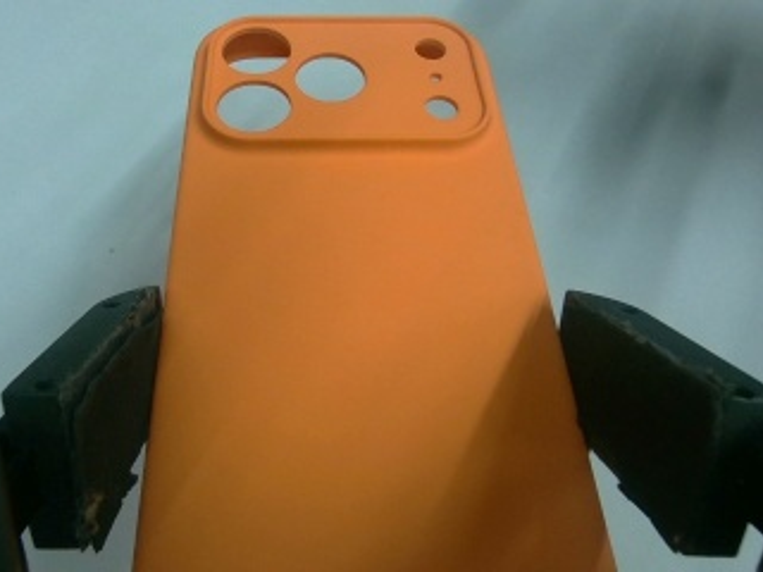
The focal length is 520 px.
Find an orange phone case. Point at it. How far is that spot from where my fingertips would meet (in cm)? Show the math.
Where the fingertips would meet: pixel (358, 320), depth ≈ 11.4 cm
Orange phone case: pixel (366, 446), depth ≈ 7.7 cm
Forward = object depth - fingertip depth = 7.7 - 11.4 = -3.7 cm
Right of the fingertips ≈ -0.2 cm
Down from the fingertips ≈ 1.7 cm
Total distance = sqrt(forward^2 + right^2 + down^2) = sqrt((-3.7)^2 + (-0.2)^2 + 1.7^2) = 4.1 cm
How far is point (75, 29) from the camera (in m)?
0.205
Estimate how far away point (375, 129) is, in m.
0.104
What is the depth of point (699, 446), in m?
0.060
